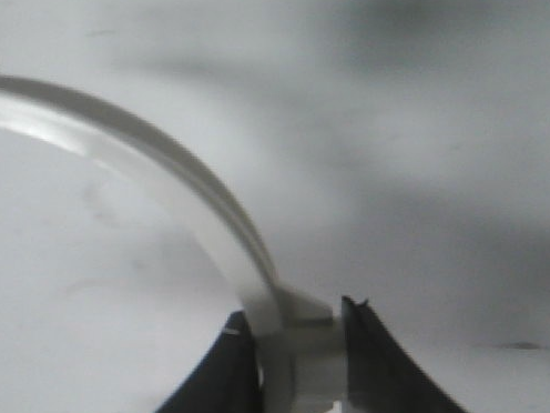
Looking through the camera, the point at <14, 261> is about 0.188 m away.
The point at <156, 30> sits 0.166 m from the camera.
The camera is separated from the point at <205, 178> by 0.105 m.
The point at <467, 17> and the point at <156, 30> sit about 0.093 m from each other.
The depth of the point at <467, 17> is 0.160 m.
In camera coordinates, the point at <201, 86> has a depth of 0.170 m.
